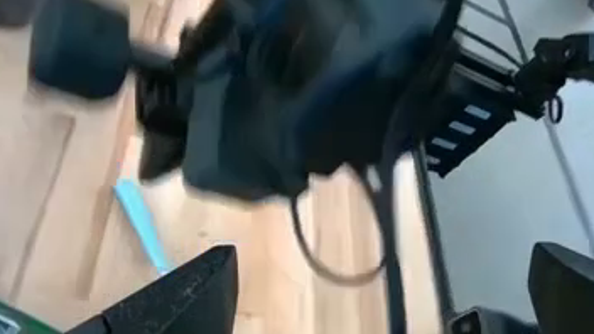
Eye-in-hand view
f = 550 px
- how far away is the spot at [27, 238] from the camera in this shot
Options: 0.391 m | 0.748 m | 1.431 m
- 0.391 m
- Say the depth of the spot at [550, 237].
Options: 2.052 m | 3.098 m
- 2.052 m
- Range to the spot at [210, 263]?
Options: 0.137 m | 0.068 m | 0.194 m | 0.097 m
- 0.097 m
